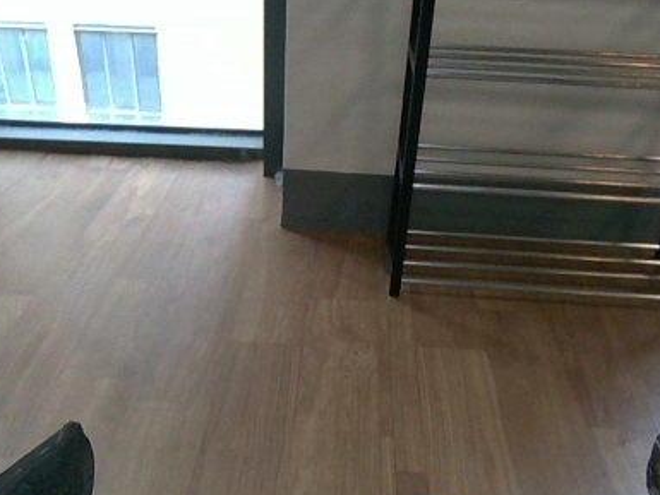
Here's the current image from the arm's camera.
Query: nearer the camera? the spot at pixel x=134, y=425 or the spot at pixel x=511, y=305
Result: the spot at pixel x=134, y=425
Query: What is the true 3D distance from the spot at pixel x=511, y=305 to the spot at pixel x=551, y=406?
Result: 0.8 feet
Query: depth from camera for the spot at pixel x=148, y=101
Result: 6.1 feet
Query: Looking at this photo, would you say the spot at pixel x=330, y=196 is nearer to the camera than the spot at pixel x=551, y=406?
Result: no
Query: Between the spot at pixel x=330, y=196 and the spot at pixel x=134, y=425, what's the distance?
Result: 2.1 feet
Query: Between the spot at pixel x=354, y=131 and the spot at pixel x=64, y=136, what's closest to the camera?
Result: the spot at pixel x=354, y=131
